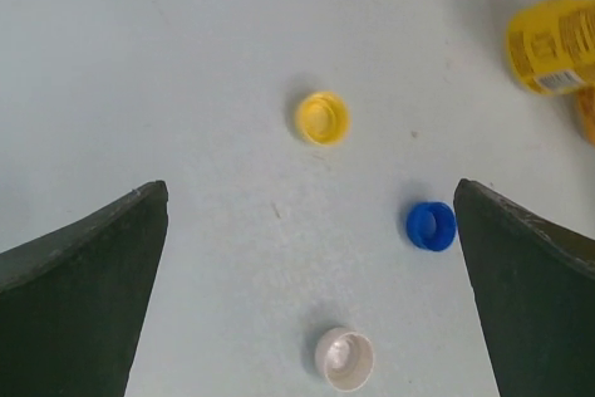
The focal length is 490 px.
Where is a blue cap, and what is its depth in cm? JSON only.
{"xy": [431, 239], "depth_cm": 30.7}
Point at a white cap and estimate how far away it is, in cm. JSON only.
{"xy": [344, 352], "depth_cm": 27.2}
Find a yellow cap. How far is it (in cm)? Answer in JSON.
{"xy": [321, 113], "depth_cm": 28.4}
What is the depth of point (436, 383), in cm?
30.2
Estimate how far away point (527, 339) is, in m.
0.10
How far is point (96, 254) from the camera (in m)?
0.10
